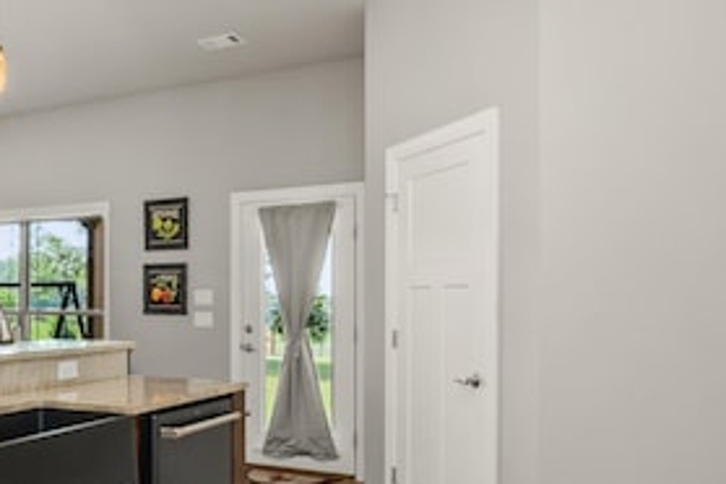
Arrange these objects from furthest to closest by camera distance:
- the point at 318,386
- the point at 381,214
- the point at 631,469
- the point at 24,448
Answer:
the point at 318,386 → the point at 381,214 → the point at 631,469 → the point at 24,448

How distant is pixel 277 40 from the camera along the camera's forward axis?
500cm

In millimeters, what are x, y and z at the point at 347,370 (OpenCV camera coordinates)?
(-139, 902, 5351)

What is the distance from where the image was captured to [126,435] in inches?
93.6

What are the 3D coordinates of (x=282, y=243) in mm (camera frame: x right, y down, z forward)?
(-607, 17, 5502)

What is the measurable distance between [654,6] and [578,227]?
0.82 metres

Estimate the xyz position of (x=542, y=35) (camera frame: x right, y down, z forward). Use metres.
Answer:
(0.64, -0.78, 3.23)

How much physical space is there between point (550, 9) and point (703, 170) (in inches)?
32.4

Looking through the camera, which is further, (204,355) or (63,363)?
(204,355)

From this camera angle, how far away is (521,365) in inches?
127

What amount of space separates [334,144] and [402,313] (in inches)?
67.7

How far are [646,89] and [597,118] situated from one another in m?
0.18

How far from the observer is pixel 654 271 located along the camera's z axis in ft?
9.96

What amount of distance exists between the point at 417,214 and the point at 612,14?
4.11 ft

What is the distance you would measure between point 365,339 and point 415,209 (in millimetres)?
948

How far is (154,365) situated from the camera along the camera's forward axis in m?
5.73

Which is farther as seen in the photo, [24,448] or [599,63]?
[599,63]

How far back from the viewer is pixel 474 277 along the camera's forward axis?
3559 millimetres

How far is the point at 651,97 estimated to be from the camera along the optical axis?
3083mm

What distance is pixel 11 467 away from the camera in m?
1.87

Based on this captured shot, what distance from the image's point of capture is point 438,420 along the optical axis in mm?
3762

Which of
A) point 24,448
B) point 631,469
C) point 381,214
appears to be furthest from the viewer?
point 381,214

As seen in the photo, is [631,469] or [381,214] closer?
[631,469]
